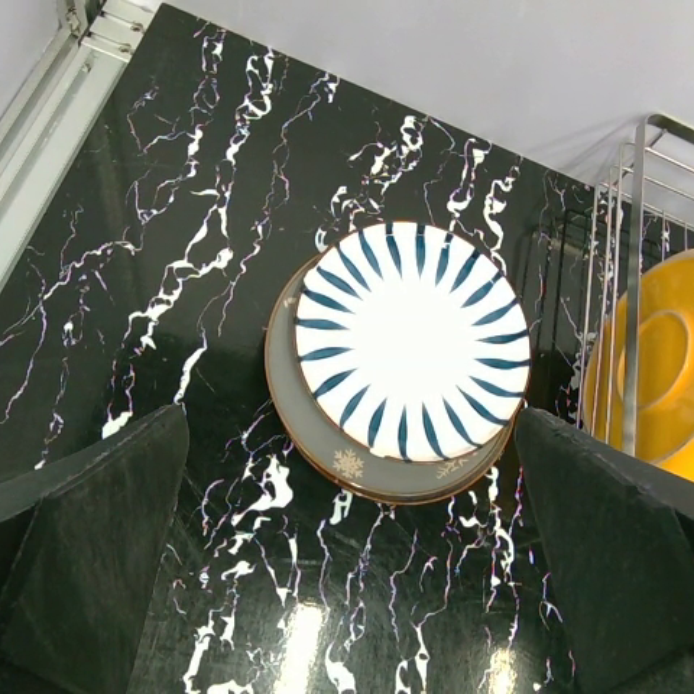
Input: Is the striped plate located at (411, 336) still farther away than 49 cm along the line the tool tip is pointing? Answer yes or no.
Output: no
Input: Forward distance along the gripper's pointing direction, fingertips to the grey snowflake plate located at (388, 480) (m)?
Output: roughly 0.118 m
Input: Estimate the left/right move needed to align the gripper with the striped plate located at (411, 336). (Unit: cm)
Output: right 4.0 cm
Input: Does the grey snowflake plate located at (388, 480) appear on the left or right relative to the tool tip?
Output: right
